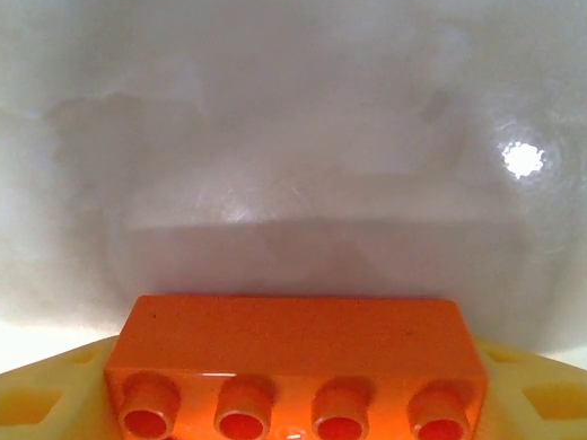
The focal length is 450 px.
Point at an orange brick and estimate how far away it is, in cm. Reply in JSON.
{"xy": [218, 377], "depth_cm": 7.3}
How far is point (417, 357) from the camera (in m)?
0.074
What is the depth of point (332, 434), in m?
0.073
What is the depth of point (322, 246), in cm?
8.6
